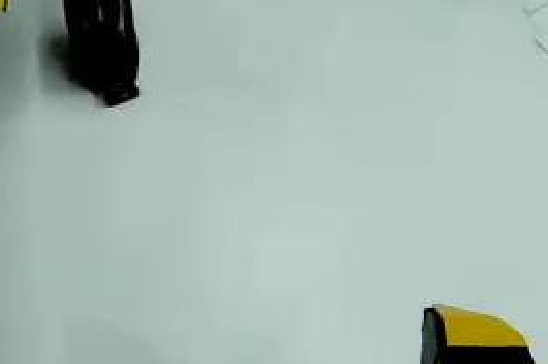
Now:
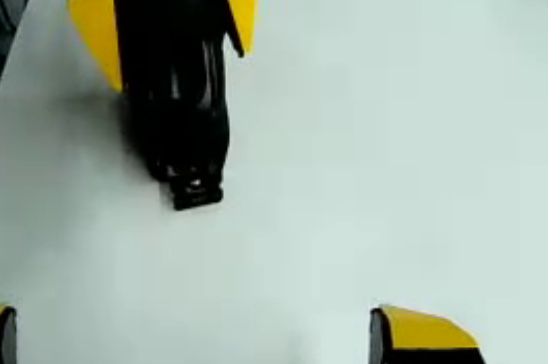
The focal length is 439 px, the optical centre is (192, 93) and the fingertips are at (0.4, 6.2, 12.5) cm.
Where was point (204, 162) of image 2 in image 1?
[127, 76]
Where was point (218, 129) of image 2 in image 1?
[131, 54]
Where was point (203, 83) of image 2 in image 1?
[118, 14]
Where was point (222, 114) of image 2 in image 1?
[133, 41]
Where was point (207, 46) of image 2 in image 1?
out of view
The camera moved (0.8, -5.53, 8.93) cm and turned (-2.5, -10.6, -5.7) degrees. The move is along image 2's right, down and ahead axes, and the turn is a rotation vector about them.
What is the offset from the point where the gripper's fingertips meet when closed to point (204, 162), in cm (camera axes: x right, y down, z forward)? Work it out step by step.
In image 1: (127, 76)
Lens distortion: small
With the camera's turn undone = (127, 76) rotated by (2.5, 10.6, 5.7) degrees = (211, 55)
Parallax in y = 55 - 162 = -107 px
Pixels from centre = 55 - 93 = -38 px
Depth = (focal length × move down - pixels from centre × move ahead) / parallax = (439 × (-5.53) - (-38) × 8.93) / (-107) = (-2427.67 - (-339.34)) / (-107) = -2088.33 / (-107) = 19.5 cm
Right of the camera = (x - centre x) × depth / focal length = (204 - 192) × 19.5 / 439 = 0.5 cm
Down from the camera = (y - centre y) × depth / focal length = (162 - 93) × 19.5 / 439 = 3.1 cm
Offset = (right, down, depth) - fingertips = (0.5, 3.1, 19.5) - (0.4, 6.2, 12.5) = (0.1, -3.1, 7.0) cm
Would closing now pinch that exact spot? no
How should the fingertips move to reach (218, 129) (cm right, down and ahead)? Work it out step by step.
In image 1: (131, 54)
Lens distortion: small
With the camera's turn undone = (131, 54) rotated by (2.5, 10.6, 5.7) degrees = (218, 33)
Parallax in y = 33 - 129 = -96 px
Pixels from centre = 33 - 93 = -60 px
Depth = (focal length × move down - pixels from centre × move ahead) / parallax = (439 × (-5.53) - (-60) × 8.93) / (-96) = (-2427.67 - (-535.8)) / (-96) = -1891.87 / (-96) = 19.7 cm
Right of the camera = (x - centre x) × depth / focal length = (218 - 192) × 19.7 / 439 = 1.2 cm
Down from the camera = (y - centre y) × depth / focal length = (129 - 93) × 19.7 / 439 = 1.6 cm
Offset = (right, down, depth) - fingertips = (1.2, 1.6, 19.7) - (0.4, 6.2, 12.5) = (0.8, -4.6, 7.2) cm
Would closing now pinch that exact spot? no
